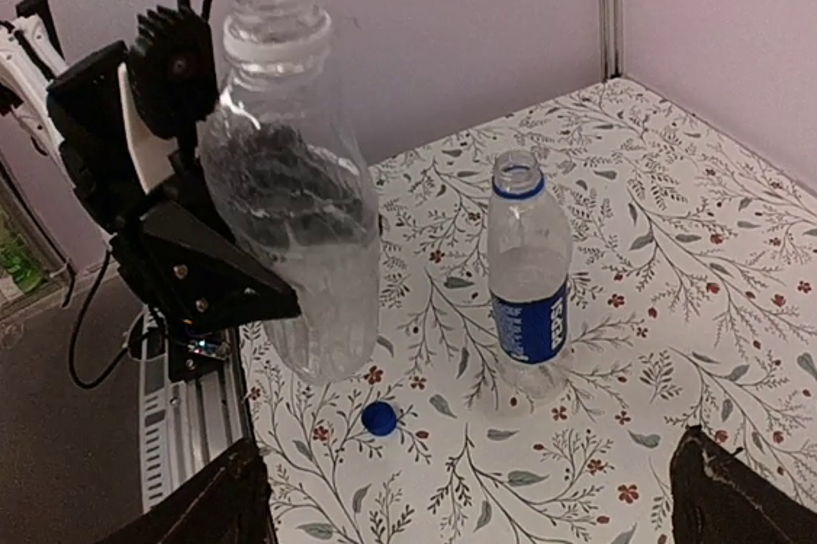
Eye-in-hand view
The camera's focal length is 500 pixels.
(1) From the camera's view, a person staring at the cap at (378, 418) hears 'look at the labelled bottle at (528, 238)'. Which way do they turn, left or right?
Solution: right
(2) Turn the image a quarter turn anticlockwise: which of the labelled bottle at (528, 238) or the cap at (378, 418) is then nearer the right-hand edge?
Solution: the cap
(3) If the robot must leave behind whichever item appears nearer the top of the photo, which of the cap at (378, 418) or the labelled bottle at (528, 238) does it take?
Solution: the cap
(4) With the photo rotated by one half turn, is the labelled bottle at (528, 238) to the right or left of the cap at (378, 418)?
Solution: left
